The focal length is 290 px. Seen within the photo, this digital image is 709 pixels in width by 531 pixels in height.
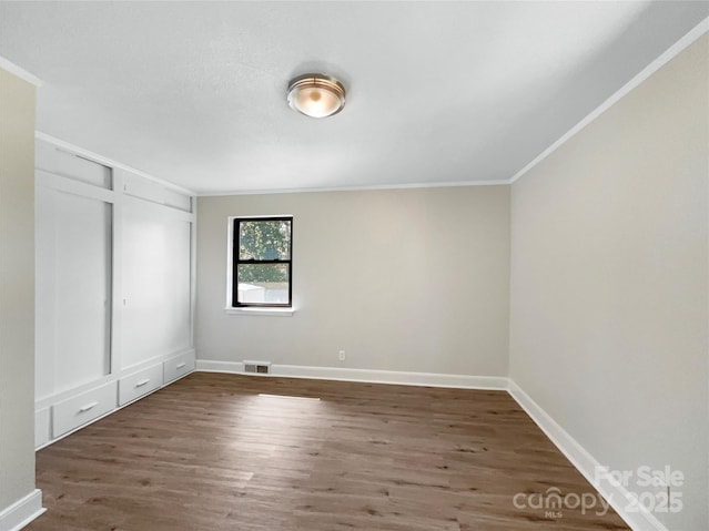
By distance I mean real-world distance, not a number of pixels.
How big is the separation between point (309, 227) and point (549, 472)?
10.8 feet

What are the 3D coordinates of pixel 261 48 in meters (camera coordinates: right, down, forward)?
(-0.43, -1.00, 1.35)

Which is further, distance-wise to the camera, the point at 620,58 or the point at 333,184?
the point at 333,184

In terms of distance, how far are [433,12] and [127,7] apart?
1.19 m

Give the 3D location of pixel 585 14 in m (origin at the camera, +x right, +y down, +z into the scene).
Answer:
(0.91, -0.99, 1.16)

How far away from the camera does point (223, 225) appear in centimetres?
402

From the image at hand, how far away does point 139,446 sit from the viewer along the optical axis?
2.29 metres

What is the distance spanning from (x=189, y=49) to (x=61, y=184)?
198 cm

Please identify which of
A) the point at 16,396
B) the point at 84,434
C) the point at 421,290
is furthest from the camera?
the point at 421,290

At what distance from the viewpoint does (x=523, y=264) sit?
10.1ft

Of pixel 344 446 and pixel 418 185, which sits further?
pixel 418 185

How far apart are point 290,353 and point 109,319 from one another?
1.94 m

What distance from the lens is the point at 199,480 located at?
1.92m

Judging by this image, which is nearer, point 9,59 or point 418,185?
point 9,59

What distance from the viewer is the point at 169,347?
3.61m

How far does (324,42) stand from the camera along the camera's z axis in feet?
4.31

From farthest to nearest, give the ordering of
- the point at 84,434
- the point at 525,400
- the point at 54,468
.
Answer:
the point at 525,400 > the point at 84,434 > the point at 54,468

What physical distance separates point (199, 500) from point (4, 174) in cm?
207

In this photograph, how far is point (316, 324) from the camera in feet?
12.5

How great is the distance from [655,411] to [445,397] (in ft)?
6.52

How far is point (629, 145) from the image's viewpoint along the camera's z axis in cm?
165

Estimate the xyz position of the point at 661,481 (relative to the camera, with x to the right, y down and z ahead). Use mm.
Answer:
(1494, 1053, 1434)

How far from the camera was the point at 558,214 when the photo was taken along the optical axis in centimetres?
239
